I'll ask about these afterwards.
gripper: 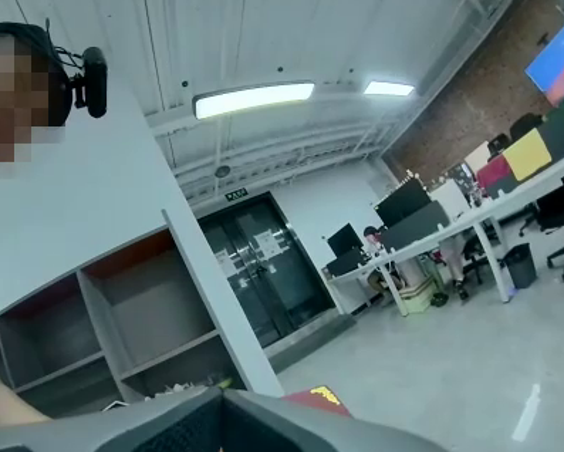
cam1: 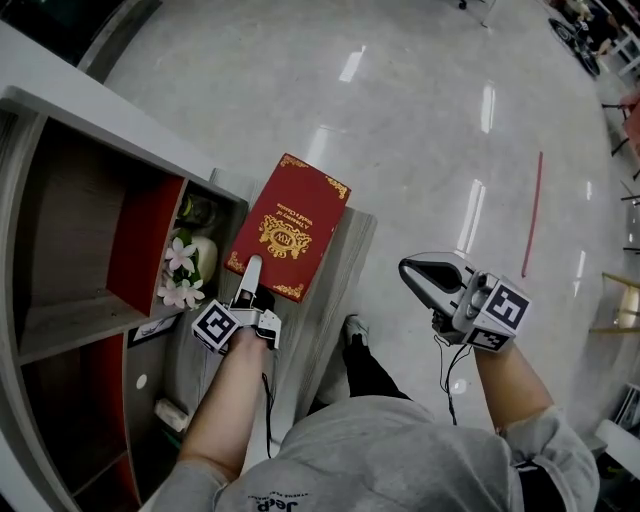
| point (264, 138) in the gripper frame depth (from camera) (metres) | 3.07 |
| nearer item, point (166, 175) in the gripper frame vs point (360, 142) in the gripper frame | point (166, 175) in the gripper frame |
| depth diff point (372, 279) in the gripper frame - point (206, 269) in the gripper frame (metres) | 2.78 |
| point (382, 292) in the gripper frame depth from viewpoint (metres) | 3.43 |
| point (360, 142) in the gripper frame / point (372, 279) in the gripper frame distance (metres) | 2.63 |
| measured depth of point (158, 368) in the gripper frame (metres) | 0.40 |
